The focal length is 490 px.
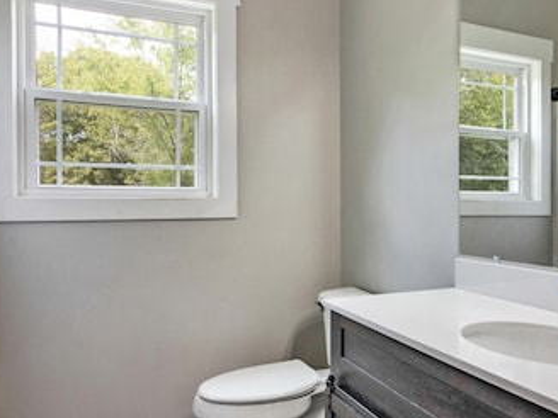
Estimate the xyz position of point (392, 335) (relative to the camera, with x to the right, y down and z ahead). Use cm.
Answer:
(26, 29, 109)

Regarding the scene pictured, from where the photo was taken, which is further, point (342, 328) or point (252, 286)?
point (252, 286)

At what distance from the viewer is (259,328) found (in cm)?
245

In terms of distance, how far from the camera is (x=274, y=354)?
247cm

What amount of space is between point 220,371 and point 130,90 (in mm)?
1375

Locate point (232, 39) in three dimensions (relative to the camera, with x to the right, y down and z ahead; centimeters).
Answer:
(-20, -80, 238)

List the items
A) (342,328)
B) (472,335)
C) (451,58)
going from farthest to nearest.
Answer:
(451,58) → (342,328) → (472,335)

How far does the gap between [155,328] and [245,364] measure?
18.1 inches

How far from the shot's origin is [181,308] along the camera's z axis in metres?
2.34

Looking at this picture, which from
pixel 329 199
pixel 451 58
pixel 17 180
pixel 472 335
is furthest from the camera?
pixel 329 199

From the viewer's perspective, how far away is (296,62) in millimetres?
2496

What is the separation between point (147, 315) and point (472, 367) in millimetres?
1746

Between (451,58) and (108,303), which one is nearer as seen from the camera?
(451,58)

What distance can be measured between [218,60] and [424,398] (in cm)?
185

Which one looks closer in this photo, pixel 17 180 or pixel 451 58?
pixel 451 58

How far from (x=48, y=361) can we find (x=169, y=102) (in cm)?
122

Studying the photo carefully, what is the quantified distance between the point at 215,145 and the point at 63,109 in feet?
2.11

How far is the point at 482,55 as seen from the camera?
154 centimetres

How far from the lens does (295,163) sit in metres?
2.50

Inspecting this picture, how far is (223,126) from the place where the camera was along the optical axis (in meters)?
2.37

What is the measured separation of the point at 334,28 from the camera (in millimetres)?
2553

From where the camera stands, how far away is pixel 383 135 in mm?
2116

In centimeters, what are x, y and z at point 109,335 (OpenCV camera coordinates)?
(-71, 55, 226)
